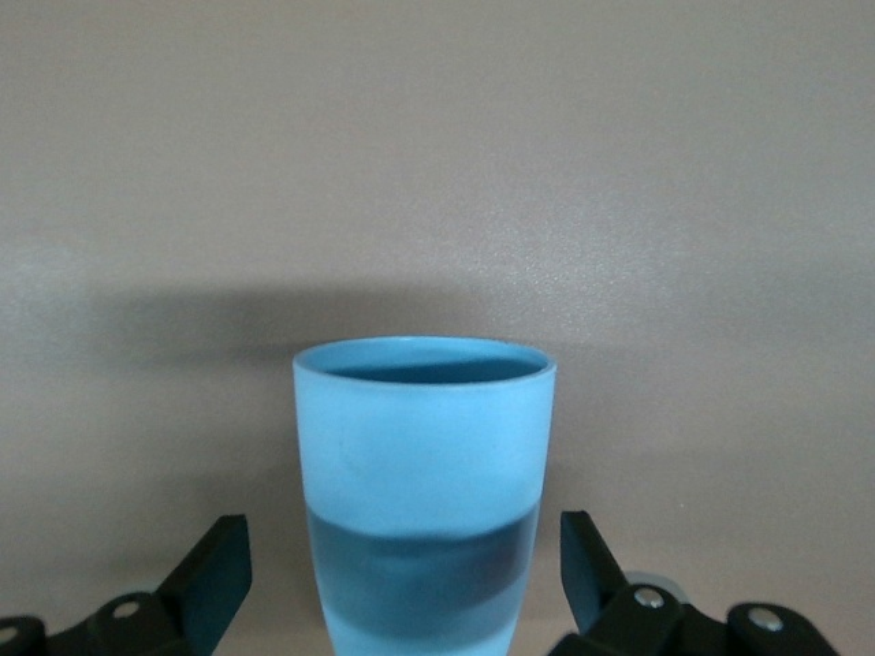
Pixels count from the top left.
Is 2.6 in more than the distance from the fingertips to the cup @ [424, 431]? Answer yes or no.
Yes
